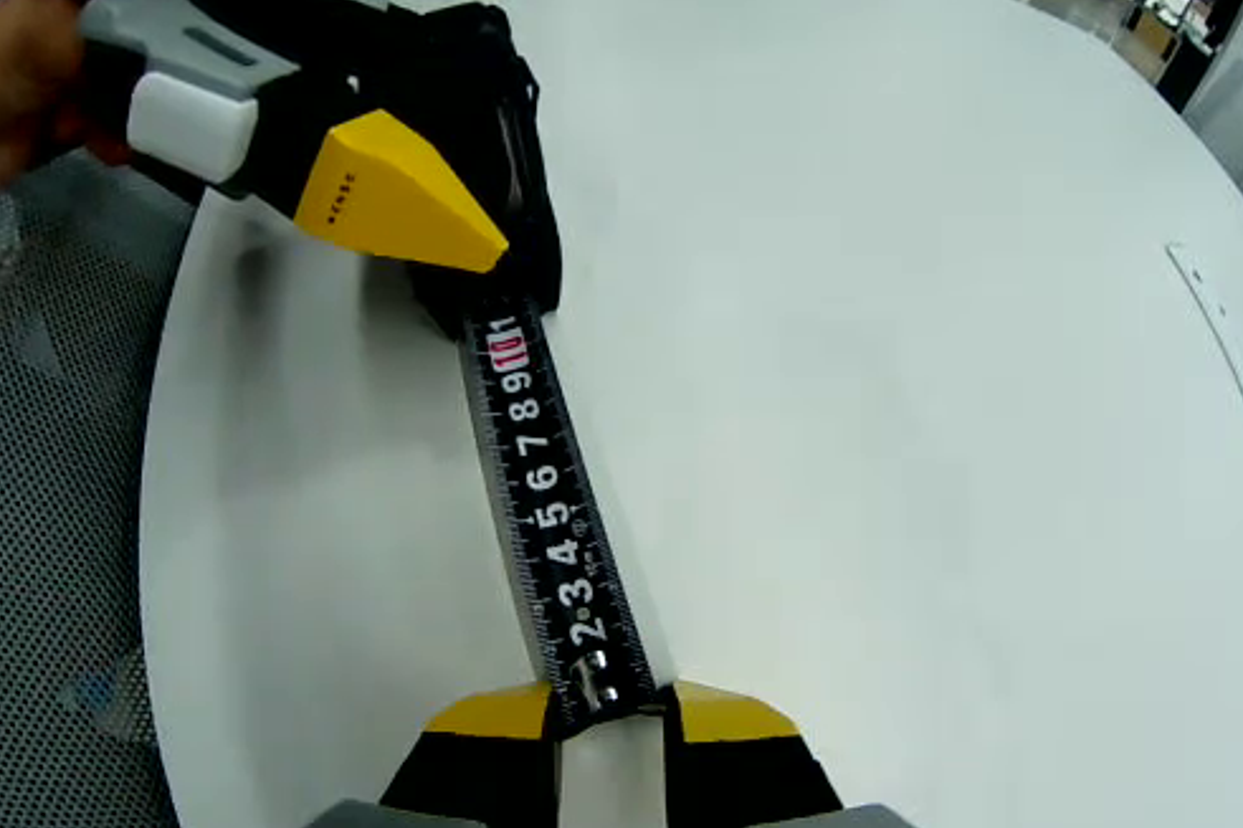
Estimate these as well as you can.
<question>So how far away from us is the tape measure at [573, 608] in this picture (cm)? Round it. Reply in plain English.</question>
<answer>From the viewpoint of this photo, the tape measure at [573, 608] is 12 cm away.</answer>
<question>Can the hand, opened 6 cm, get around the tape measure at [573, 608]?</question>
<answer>Yes</answer>
